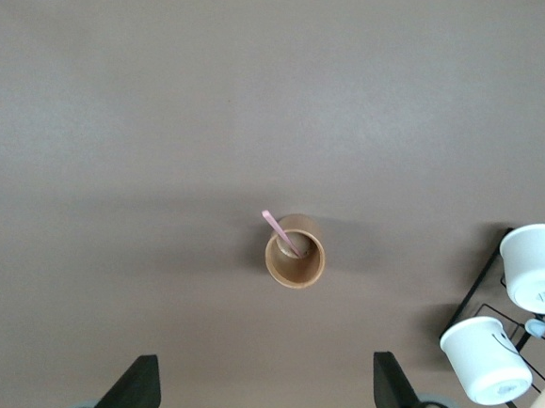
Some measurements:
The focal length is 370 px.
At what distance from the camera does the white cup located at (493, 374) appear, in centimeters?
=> Roughly 46.4 cm from the viewpoint.
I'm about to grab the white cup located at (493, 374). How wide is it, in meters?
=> Approximately 0.086 m.
